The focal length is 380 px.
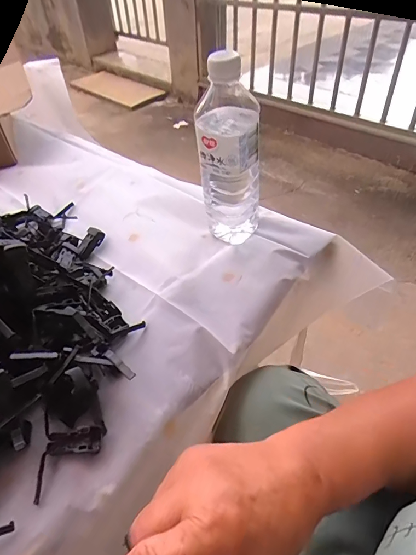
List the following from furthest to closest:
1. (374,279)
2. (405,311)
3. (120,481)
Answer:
(405,311), (374,279), (120,481)

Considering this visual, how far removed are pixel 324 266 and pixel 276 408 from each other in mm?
184

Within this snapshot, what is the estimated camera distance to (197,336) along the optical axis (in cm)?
38.0

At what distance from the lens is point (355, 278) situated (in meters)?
0.46

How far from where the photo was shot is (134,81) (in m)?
2.58

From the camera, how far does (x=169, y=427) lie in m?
0.33

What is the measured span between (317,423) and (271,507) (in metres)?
0.08

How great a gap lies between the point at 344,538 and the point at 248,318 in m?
0.20

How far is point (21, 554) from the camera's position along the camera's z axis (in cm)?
27.4

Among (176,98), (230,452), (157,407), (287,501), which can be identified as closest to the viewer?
(287,501)

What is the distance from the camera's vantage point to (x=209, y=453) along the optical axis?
9.23 inches

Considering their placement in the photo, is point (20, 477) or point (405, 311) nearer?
point (20, 477)

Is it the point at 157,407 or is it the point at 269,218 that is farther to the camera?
the point at 269,218

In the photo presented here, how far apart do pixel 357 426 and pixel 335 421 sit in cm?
1.5

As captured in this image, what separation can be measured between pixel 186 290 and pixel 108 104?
7.335 ft

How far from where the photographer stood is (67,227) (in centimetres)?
54.4

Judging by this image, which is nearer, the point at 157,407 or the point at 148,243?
the point at 157,407

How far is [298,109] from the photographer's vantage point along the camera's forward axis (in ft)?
6.09

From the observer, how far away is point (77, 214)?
1.801 ft

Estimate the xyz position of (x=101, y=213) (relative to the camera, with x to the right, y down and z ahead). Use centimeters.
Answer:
(-14.9, -9.0, 53.2)

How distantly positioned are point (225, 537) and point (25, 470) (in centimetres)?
20.2

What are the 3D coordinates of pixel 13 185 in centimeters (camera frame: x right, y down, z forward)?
(-31.1, -14.8, 61.0)

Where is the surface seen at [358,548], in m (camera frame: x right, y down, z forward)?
(0.122, 0.219, 0.308)
